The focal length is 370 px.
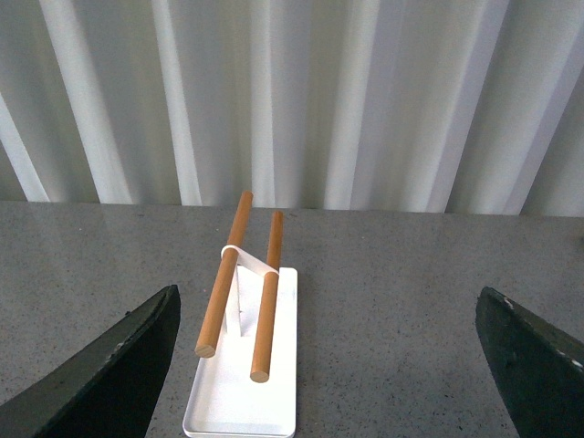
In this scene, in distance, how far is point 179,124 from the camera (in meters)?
0.604

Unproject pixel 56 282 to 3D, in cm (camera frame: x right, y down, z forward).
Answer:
(-33.4, 8.2, 51.2)

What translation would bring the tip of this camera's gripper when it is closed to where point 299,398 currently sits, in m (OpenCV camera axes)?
(-0.001, 0.158, 0.273)

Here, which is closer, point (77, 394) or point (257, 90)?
point (77, 394)

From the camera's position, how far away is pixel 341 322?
18.43 inches

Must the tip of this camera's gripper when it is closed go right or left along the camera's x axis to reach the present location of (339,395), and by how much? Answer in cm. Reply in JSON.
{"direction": "right", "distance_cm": 4.1}

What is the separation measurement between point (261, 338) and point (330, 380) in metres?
0.143

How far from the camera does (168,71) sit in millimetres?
557

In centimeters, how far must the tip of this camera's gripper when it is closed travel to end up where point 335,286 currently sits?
43.4

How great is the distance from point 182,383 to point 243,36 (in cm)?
48.5

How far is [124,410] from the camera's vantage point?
0.073 m

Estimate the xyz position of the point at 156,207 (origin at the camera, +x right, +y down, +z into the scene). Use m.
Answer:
(-0.261, -0.032, 0.701)

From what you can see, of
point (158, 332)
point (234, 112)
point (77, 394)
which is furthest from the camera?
point (234, 112)

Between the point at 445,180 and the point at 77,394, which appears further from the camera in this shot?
the point at 445,180

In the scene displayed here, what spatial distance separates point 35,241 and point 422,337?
2.006ft

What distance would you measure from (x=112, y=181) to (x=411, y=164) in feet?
1.839

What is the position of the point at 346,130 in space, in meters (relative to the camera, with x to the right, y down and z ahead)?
(0.092, -0.159, 0.618)

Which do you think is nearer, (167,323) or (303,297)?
(167,323)

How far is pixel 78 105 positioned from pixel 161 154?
0.493 feet

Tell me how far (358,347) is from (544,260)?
1.287ft

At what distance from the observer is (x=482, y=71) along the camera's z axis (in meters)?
0.571

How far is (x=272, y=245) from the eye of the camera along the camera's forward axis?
415mm

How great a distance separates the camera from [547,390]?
76 mm

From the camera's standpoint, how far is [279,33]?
1.719ft

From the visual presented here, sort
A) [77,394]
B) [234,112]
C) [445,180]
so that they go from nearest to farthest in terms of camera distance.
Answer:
[77,394] → [234,112] → [445,180]

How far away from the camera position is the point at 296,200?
711mm

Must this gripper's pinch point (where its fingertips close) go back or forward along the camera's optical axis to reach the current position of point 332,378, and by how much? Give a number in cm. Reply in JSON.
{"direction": "forward", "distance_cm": 29.6}
